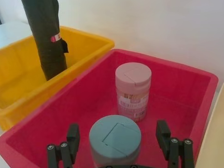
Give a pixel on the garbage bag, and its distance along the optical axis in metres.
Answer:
(47,34), 0.310 metres

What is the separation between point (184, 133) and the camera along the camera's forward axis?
10.33 inches

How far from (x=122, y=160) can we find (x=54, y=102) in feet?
0.396

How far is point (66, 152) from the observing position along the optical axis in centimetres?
14.1

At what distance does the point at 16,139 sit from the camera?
0.644ft

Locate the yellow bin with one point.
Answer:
(4,76)

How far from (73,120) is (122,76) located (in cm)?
10.2

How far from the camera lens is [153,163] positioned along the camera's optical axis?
23.0cm

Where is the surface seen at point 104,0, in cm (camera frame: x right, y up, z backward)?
(-1.6, 18.2, -40.2)

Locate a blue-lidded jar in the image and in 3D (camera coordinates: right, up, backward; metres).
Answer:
[115,139], at (0.003, -0.051, -0.166)

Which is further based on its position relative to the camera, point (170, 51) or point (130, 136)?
point (170, 51)

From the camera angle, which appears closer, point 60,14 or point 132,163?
point 132,163

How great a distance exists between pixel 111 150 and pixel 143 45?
0.286 m

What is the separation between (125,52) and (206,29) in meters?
0.142

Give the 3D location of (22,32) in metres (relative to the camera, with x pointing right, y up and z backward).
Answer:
(-0.282, 0.161, -0.579)

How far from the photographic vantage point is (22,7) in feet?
2.033

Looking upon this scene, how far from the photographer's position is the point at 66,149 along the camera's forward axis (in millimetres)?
143

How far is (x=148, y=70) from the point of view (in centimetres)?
25.1

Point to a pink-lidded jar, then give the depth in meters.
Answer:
(133,90), 0.238 meters

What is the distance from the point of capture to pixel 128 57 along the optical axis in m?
0.316

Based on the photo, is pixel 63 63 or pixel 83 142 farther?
pixel 63 63
